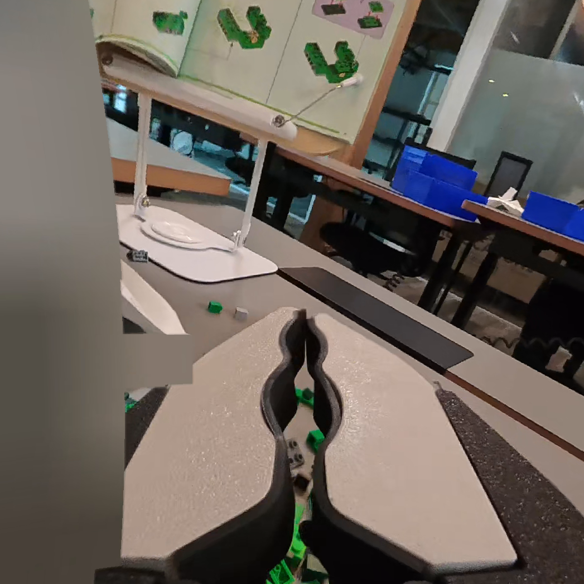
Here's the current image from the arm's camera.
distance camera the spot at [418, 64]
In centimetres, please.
It's roughly 428.6 cm from the lens.
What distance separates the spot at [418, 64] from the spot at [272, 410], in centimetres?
Around 478.4 cm, point to point.
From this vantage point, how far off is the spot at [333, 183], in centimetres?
It's 231.4 cm away.
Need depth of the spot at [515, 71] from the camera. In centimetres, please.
It's 363.9 cm away.
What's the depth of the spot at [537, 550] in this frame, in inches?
2.3 in from the camera.
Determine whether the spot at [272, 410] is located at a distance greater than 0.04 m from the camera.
yes
